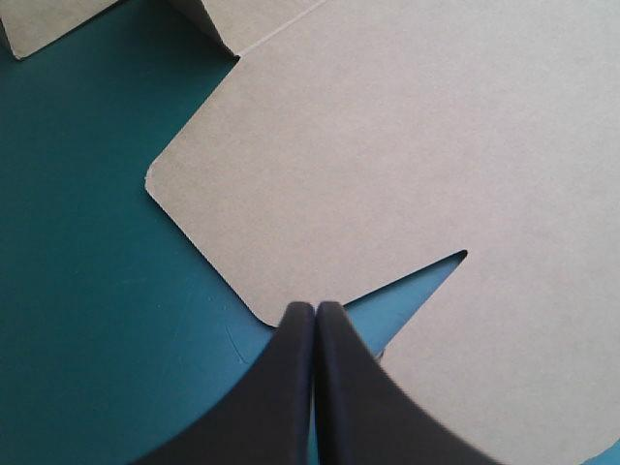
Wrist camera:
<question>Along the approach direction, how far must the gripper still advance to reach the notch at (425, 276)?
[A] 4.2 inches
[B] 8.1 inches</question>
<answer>[A] 4.2 inches</answer>
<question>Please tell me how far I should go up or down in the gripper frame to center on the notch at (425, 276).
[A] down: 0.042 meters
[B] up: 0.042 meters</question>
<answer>[A] down: 0.042 meters</answer>
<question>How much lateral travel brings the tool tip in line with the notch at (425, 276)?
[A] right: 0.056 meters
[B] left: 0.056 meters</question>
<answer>[A] right: 0.056 meters</answer>
